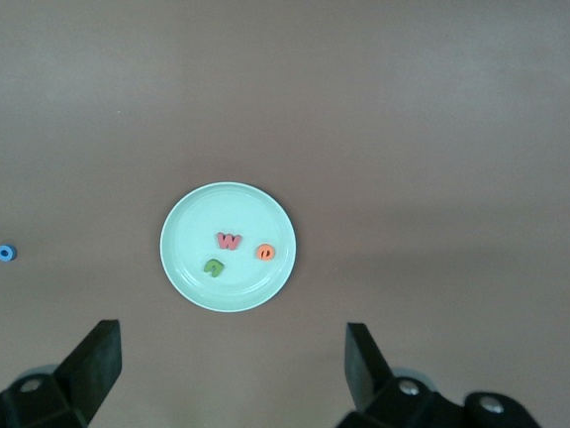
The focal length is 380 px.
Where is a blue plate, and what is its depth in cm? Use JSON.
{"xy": [232, 209], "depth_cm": 56.9}
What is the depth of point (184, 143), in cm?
55.7
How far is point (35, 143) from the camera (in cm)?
55.7
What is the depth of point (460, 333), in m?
0.604
